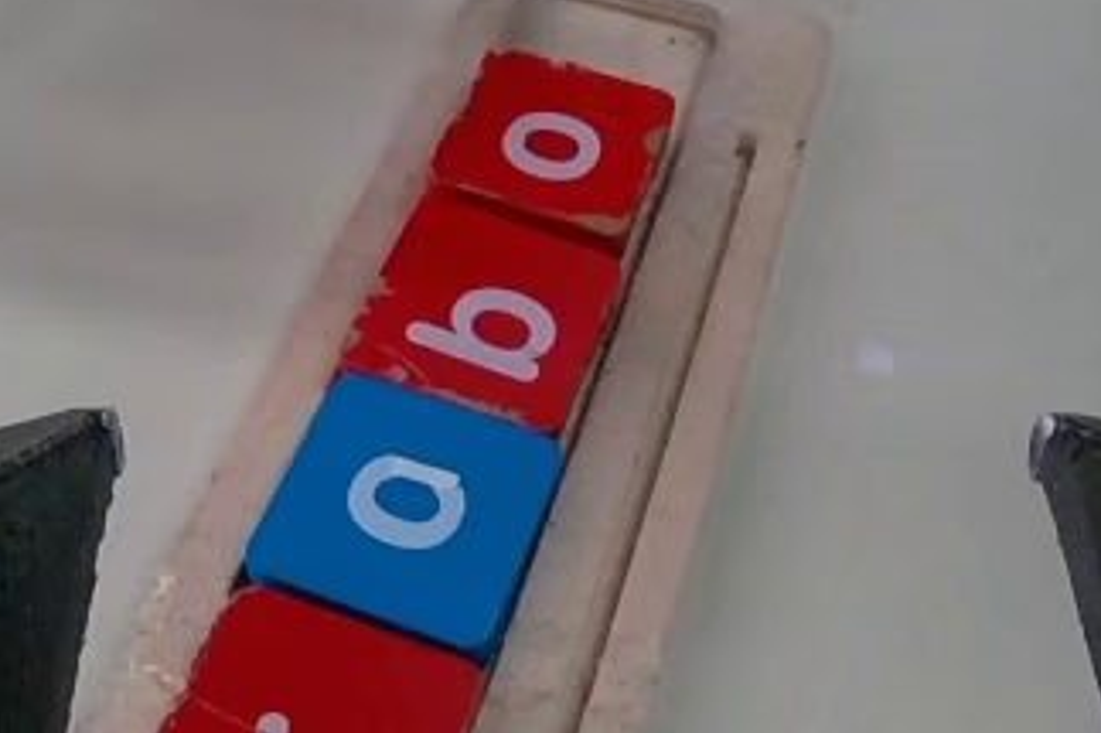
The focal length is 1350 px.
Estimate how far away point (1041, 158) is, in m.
0.219
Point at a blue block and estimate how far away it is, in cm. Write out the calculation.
Location: (407, 513)
Edges: (289, 469), (531, 553)
Size in pixels = √((531 - 289)² + (553 - 469)²) = 256 px
True size ≈ 3.2 cm
Distance = focal length × true size / size in pixels = 1350 × 3.2 / 256 = 16.9 cm
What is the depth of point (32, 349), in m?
0.193
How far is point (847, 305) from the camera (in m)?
0.200
